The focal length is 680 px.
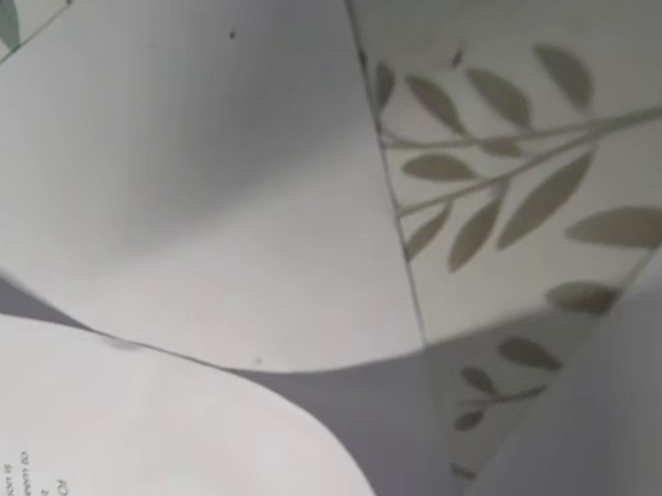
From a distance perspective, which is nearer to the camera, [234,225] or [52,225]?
[234,225]

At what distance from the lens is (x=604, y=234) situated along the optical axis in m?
0.088

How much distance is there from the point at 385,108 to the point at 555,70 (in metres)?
0.024

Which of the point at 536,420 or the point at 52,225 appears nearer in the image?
the point at 536,420

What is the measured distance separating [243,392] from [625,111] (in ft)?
0.243

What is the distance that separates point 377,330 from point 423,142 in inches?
1.07

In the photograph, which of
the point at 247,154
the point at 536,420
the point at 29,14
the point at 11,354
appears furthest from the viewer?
the point at 11,354

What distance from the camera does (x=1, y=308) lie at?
16.8 cm

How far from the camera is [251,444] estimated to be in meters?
0.124

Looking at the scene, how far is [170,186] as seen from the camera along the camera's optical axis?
13.0 centimetres

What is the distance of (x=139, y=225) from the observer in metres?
0.136

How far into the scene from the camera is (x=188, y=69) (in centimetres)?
12.4

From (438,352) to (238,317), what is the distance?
0.129 feet

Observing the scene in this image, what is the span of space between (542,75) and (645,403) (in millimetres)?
40

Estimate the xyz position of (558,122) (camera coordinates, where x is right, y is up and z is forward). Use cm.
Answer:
(2.7, 1.4, 9.1)

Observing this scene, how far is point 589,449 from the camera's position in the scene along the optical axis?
91mm

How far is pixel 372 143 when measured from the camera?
0.345ft

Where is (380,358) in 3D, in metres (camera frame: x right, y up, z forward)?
(0.007, -0.017, 0.107)

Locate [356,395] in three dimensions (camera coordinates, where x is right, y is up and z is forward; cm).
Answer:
(0.4, -2.3, 11.0)

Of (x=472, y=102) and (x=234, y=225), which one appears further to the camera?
(x=234, y=225)

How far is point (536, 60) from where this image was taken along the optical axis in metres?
0.092

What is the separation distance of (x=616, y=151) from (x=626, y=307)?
0.058 ft

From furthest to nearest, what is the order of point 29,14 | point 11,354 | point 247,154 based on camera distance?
point 11,354 → point 29,14 → point 247,154
